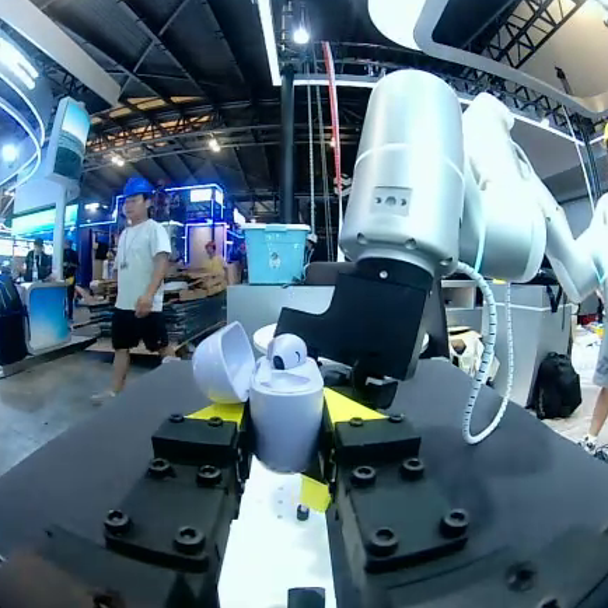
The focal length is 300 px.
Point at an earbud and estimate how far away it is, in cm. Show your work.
Position in the image: (286, 349)
Opposite edges: (268, 351), (306, 351)
Size in pixels = 306 - 268 = 38 px
True size ~ 1.4 cm
Distance from the camera = focal length * true size / size in pixels = 300 * 1.4 / 38 = 11.1 cm
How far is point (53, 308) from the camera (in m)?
2.486
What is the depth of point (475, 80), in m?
2.628
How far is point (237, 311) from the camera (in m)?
1.396
